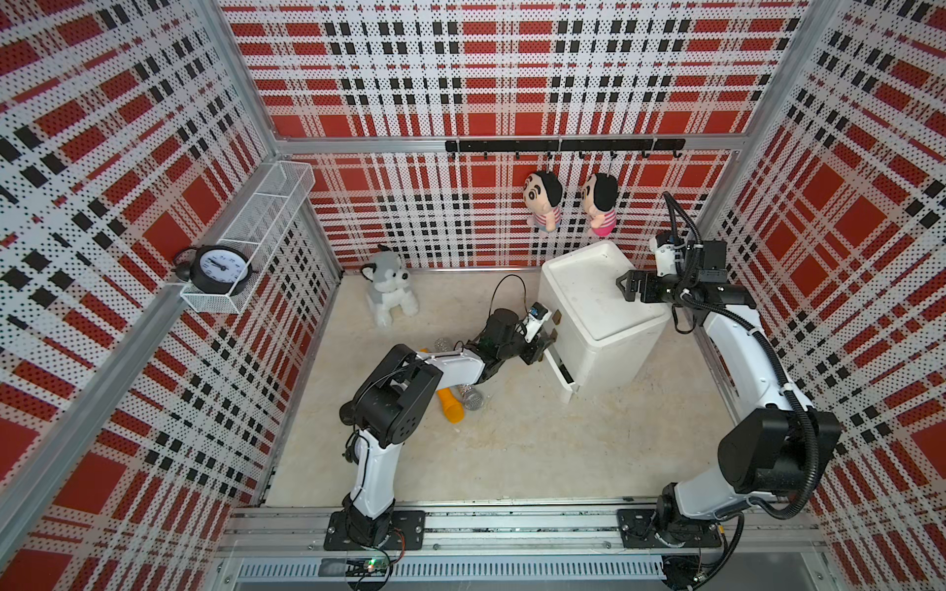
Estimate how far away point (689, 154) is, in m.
0.962
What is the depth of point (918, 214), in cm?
56.6
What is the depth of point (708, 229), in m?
1.099
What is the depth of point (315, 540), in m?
0.740
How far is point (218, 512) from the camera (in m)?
0.736
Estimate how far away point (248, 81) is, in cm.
79.4
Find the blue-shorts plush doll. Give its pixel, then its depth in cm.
(543, 191), 93.0 cm
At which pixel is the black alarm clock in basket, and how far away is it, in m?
(219, 269), 0.649 m
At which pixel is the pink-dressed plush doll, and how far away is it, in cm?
(599, 193), 93.7 cm
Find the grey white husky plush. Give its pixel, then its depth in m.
(387, 294), 1.027 m
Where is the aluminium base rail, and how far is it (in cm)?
(466, 542), 74.0 cm
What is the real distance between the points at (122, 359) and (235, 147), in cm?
51.2
